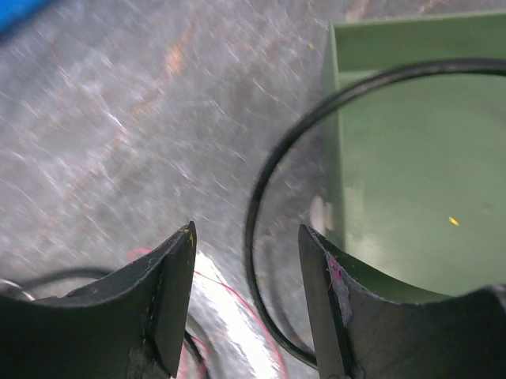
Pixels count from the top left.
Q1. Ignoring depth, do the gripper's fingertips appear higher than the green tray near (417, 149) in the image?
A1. no

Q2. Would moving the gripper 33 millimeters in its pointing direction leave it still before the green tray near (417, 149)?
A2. yes

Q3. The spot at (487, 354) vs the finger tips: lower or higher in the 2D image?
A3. lower

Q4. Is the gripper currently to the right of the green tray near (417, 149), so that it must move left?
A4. no

